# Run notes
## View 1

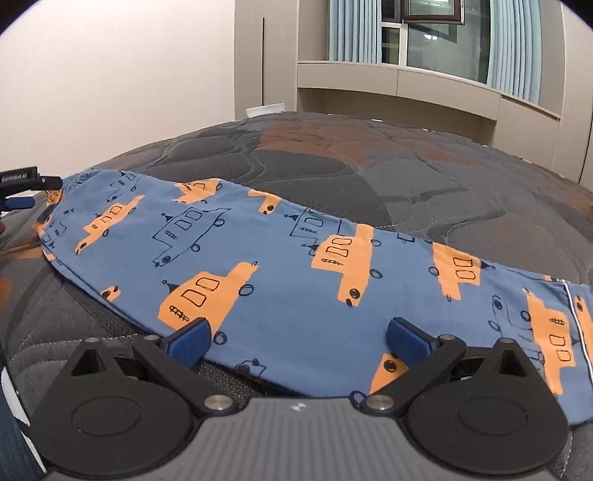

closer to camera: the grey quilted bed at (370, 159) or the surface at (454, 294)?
surface at (454, 294)
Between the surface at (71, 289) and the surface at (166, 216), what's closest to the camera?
surface at (71, 289)
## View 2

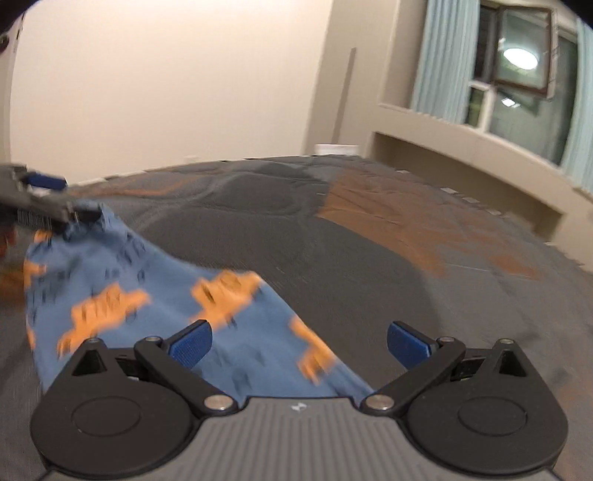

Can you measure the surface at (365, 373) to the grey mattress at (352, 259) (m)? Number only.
0.195
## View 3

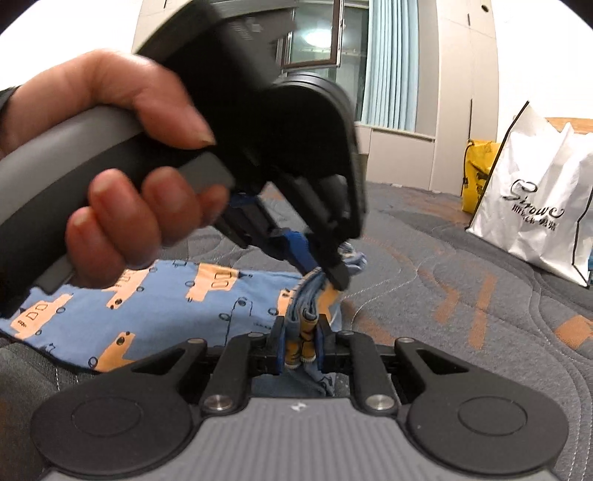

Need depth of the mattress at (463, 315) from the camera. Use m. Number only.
0.252
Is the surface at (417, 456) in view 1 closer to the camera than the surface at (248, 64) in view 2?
yes
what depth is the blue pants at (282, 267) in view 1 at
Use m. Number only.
0.200
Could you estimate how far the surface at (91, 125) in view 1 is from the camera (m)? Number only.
1.043
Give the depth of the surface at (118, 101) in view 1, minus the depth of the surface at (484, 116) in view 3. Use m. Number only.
-0.394
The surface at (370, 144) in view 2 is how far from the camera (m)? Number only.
1.728
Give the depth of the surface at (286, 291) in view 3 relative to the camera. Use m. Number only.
0.259
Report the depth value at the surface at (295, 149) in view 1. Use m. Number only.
0.561
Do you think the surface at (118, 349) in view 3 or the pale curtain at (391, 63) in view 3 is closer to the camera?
surface at (118, 349) in view 3
